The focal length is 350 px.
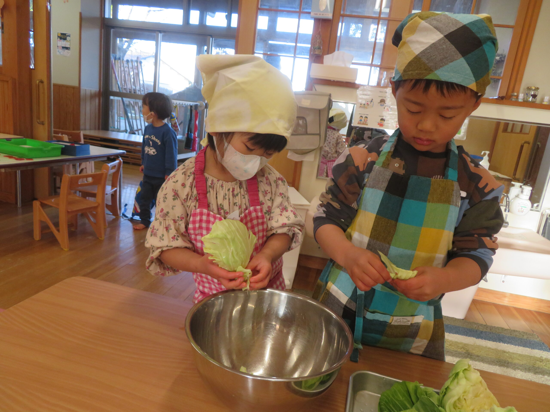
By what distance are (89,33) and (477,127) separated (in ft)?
24.8

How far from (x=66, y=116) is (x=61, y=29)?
5.48ft

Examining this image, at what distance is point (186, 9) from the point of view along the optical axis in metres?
7.00

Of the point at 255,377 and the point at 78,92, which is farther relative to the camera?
the point at 78,92

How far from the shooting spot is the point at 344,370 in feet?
2.55

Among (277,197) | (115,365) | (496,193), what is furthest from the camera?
(277,197)

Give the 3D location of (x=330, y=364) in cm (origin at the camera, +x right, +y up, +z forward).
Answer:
(12, -34, 76)

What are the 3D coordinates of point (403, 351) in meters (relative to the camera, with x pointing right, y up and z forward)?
(0.36, -0.41, 0.99)

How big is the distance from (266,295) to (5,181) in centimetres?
463

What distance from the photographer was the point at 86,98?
7477 mm

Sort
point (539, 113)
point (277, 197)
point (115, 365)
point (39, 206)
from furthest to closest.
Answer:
point (39, 206), point (539, 113), point (277, 197), point (115, 365)

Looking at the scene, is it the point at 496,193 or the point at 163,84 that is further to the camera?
the point at 163,84

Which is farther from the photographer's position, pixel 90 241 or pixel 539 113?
pixel 90 241

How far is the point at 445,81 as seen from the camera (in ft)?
2.51

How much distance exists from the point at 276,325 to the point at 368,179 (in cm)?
46

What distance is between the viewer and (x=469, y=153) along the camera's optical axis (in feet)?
9.24

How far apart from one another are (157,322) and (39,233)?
10.2 ft

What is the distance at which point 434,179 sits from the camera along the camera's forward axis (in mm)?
923

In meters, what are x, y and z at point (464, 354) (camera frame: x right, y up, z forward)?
(1.26, -0.99, 2.34)

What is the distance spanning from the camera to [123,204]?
15.5 feet

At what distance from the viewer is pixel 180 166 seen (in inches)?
44.7

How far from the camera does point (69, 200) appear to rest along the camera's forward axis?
3.40 meters

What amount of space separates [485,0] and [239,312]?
3.27m
